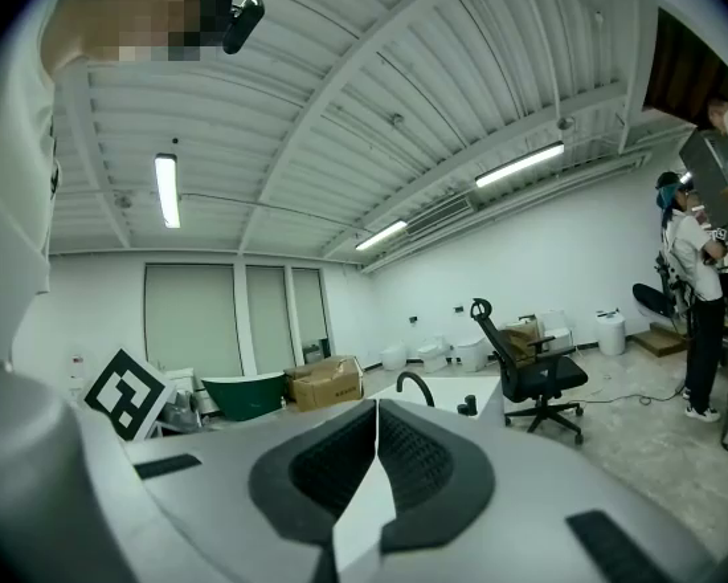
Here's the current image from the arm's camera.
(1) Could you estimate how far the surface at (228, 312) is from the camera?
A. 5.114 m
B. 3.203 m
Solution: B
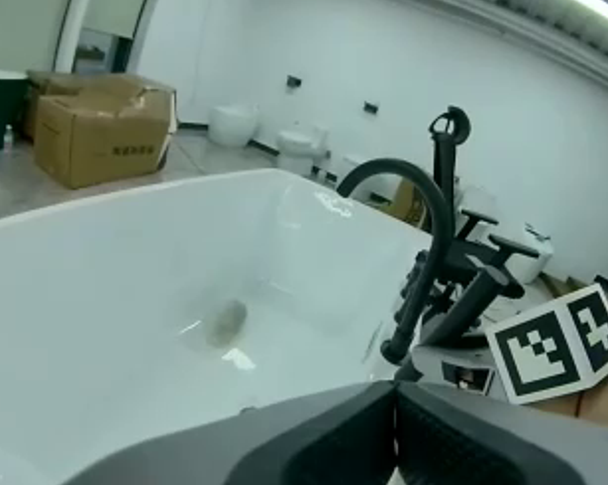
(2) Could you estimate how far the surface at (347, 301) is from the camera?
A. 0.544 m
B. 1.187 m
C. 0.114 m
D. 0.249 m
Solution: B
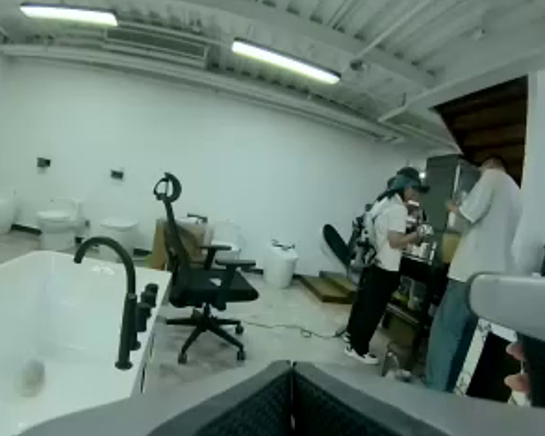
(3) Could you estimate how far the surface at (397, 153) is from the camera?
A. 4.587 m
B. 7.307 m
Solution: A
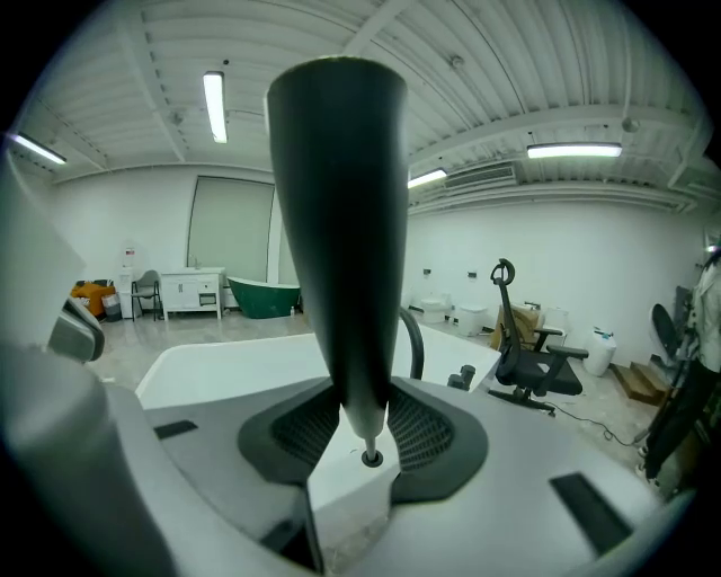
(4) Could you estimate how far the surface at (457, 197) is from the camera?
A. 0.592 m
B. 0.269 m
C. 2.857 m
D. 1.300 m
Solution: C
